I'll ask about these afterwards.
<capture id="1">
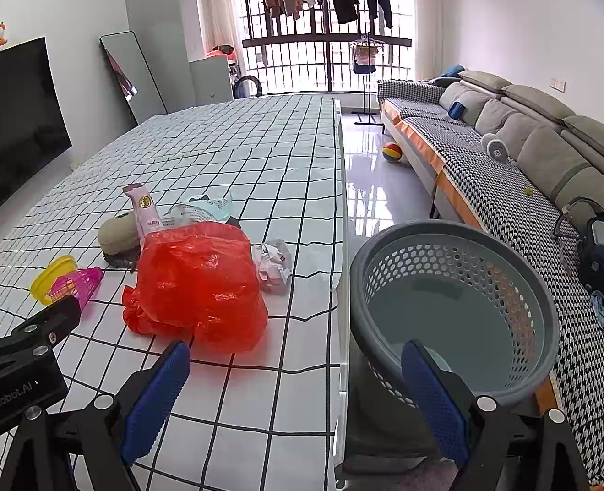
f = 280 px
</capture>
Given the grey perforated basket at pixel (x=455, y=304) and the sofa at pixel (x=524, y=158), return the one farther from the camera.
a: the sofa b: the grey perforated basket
a
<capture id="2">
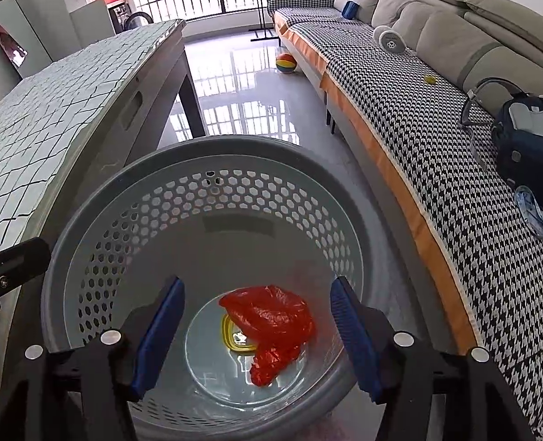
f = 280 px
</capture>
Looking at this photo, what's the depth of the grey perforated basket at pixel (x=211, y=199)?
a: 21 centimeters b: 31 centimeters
b
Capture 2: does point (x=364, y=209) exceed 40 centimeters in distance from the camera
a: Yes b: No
b
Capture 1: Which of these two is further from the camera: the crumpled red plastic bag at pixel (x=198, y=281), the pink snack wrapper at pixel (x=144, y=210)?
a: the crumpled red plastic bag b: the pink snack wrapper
b
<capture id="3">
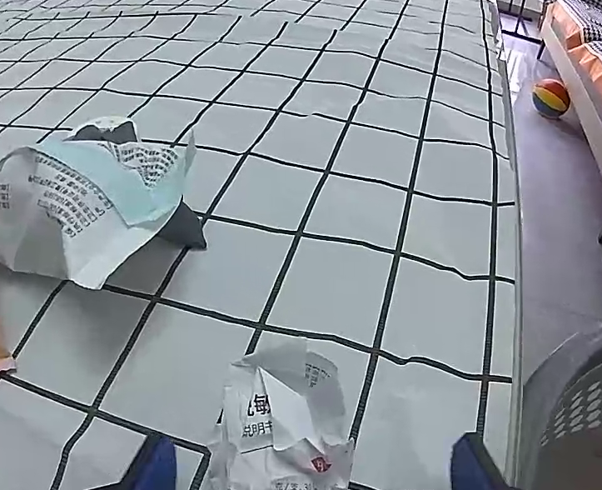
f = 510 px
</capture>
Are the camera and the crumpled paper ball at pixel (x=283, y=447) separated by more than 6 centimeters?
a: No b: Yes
b
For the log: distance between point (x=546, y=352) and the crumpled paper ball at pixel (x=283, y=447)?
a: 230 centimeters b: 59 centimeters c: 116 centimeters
c
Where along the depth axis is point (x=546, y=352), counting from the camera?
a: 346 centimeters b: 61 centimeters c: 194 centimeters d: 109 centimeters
d
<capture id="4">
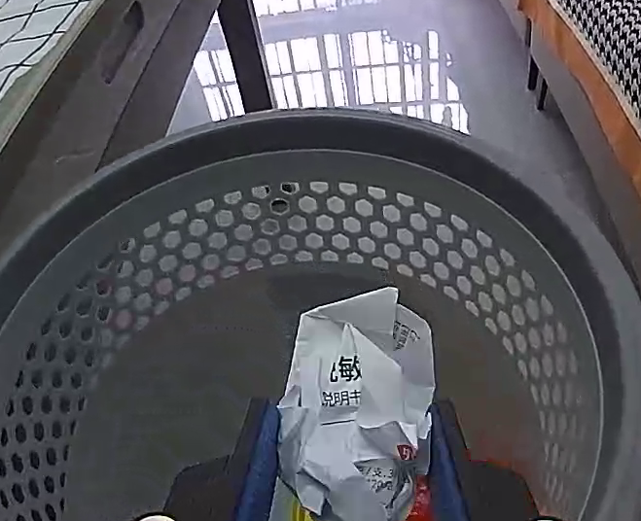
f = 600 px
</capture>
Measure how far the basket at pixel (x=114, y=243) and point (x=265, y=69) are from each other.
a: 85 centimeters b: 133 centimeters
a
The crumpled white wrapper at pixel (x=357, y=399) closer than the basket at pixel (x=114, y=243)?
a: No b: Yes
b
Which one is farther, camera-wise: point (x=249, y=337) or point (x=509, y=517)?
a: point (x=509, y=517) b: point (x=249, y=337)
b
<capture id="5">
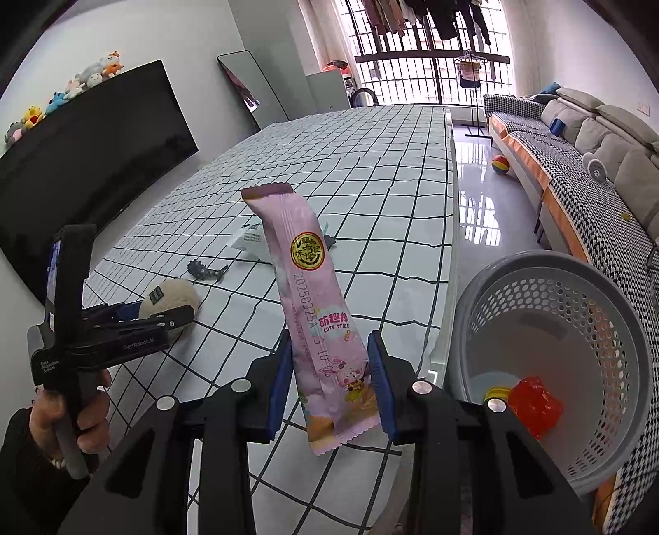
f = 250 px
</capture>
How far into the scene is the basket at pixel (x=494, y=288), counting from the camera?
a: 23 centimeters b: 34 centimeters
a
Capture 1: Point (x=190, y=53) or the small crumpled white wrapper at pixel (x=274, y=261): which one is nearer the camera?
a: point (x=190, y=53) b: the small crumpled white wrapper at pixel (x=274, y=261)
b
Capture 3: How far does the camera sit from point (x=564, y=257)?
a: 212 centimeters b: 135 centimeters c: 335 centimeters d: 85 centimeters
b
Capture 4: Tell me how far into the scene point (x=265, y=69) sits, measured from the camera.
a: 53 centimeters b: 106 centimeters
b
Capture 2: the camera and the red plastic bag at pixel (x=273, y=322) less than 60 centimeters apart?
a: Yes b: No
a
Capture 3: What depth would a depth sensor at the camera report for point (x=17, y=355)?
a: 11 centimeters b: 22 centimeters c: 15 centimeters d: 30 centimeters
c
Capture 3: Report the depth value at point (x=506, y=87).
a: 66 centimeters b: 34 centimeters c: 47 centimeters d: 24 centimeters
b
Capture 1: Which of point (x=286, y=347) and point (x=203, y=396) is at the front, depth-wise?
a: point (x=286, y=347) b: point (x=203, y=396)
b
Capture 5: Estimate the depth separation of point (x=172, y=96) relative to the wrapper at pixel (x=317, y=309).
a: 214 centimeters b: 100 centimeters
b
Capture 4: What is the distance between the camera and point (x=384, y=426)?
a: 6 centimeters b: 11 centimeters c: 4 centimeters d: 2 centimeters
b
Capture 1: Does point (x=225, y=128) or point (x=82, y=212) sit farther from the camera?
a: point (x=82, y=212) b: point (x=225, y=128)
b
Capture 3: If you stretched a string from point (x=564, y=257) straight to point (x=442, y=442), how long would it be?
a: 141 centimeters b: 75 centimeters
a
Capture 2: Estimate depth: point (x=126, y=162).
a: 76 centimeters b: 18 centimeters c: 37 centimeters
c
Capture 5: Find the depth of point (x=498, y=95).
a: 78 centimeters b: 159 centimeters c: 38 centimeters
b
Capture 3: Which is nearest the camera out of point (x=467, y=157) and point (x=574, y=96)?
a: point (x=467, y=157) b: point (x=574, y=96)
a
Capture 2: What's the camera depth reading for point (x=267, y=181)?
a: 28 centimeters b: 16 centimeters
a
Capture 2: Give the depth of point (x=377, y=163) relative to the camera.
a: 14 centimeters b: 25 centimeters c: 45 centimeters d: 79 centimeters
d
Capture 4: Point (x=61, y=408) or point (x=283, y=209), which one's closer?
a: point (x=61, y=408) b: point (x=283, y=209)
a
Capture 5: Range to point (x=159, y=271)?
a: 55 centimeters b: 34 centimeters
b
